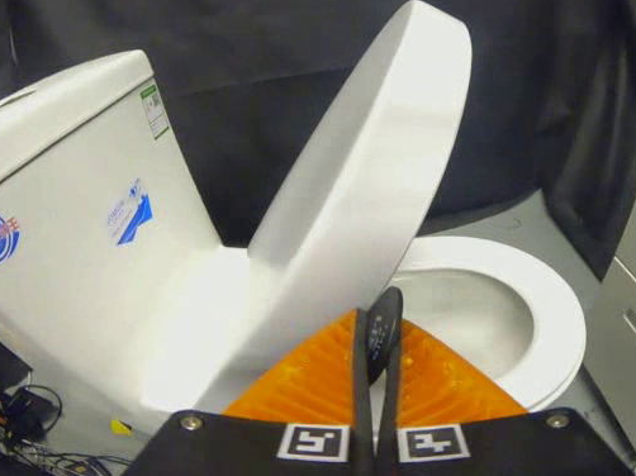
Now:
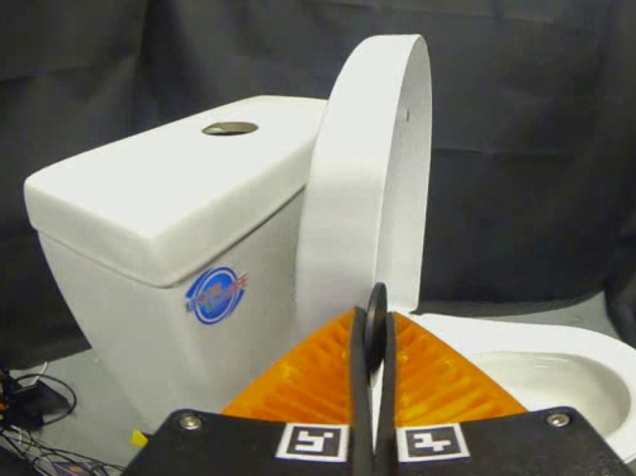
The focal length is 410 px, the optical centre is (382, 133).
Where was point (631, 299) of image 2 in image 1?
[567, 194]
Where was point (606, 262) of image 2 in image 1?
[532, 158]
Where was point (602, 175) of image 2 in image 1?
[500, 71]
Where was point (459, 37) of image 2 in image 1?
out of view
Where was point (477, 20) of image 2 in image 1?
out of view
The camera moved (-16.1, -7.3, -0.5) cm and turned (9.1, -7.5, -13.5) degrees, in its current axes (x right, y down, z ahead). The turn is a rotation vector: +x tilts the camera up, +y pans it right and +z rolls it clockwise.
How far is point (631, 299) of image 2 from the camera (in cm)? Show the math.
In image 1: (567, 194)
Lens distortion: too large to triangulate
Depth ≈ 111.4 cm
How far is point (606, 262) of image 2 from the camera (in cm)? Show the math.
In image 1: (532, 158)
Lens distortion: too large to triangulate
Depth ≈ 120.9 cm
